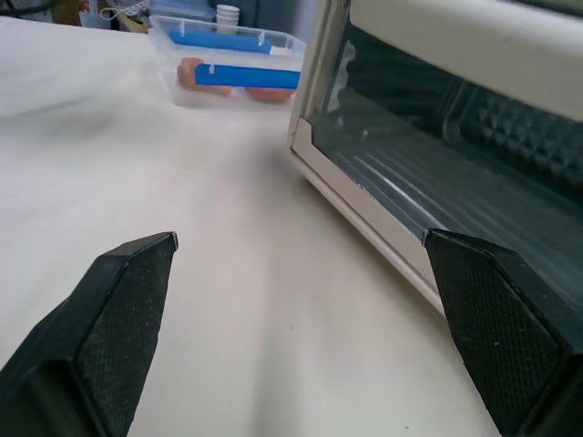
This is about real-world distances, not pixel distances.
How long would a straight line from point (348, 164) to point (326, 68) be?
7.7 centimeters
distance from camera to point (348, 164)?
29.9 centimeters
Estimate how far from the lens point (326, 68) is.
27.5 centimeters
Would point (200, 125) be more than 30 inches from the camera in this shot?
no
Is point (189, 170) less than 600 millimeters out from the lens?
yes
